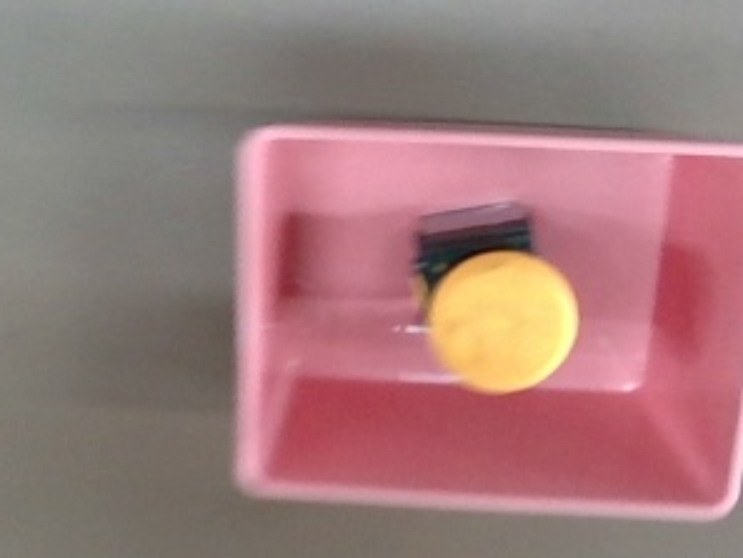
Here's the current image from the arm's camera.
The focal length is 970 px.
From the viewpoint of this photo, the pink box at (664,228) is 329 millimetres away.
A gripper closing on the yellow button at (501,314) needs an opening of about 39 millimetres.
